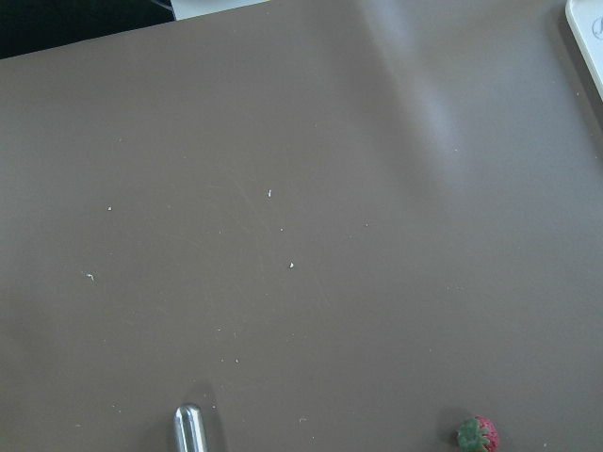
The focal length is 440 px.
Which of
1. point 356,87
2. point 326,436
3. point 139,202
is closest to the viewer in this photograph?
point 326,436

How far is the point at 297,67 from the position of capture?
0.446m

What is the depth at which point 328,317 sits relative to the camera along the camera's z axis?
15.56 inches

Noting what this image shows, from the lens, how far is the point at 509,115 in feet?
1.483

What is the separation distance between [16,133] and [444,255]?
0.419 meters

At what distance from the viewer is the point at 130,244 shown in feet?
1.300

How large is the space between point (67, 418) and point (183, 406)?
95 mm

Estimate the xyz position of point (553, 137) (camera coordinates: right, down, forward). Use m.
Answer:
(0.259, -0.094, 0.450)

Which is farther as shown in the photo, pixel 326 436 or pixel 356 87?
pixel 356 87

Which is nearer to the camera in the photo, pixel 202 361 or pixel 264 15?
pixel 202 361

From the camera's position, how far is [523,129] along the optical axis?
45.0 centimetres

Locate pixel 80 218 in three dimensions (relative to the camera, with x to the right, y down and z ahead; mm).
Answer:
(-201, -9, 398)

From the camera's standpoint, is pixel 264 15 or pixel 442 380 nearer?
pixel 442 380

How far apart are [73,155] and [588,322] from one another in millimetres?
509

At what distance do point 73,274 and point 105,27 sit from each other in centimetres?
25.5

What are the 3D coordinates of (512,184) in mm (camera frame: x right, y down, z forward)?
(209, -44, 436)

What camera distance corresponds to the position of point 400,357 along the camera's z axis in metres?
0.392

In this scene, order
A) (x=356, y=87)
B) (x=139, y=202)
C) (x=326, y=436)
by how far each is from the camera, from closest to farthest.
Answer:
(x=326, y=436), (x=139, y=202), (x=356, y=87)

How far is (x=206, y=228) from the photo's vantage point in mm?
405

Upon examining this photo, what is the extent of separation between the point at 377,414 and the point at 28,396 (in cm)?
29.5

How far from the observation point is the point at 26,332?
14.73 inches

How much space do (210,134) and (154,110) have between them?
0.060m

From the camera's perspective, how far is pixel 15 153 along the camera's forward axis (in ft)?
1.333
